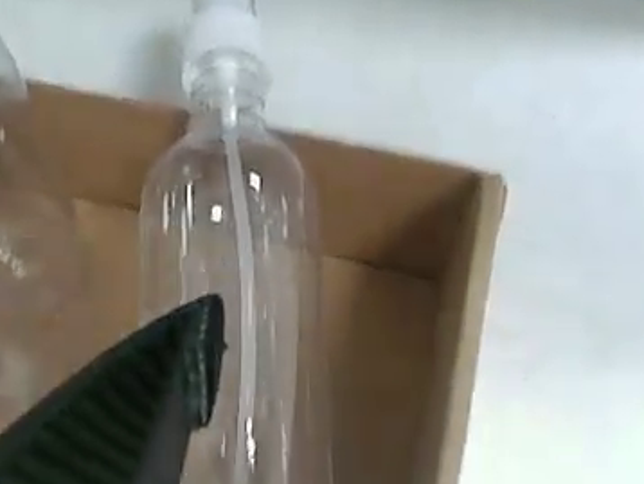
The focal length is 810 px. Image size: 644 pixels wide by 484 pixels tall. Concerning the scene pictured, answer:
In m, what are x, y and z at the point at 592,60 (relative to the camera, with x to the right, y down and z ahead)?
(0.104, -0.070, 0.315)

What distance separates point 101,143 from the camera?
9.19 inches

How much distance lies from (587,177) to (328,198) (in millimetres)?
105

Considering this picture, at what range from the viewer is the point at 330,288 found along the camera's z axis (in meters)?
0.24

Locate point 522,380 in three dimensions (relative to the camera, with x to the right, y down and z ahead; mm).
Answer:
(57, 40, 238)

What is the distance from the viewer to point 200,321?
12.6 cm

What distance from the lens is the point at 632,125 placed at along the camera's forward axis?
29.7cm

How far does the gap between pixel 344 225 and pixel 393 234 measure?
1.4cm

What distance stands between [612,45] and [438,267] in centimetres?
14.0

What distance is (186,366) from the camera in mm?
120

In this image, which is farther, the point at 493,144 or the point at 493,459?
the point at 493,144

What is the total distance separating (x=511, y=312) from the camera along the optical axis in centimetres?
25.0

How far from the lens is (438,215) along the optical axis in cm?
22.0

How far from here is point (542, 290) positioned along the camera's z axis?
0.838ft

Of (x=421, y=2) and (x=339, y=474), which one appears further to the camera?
(x=421, y=2)

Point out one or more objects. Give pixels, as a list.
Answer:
- slim bottle [229, 286]

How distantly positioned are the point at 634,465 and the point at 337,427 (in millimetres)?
80
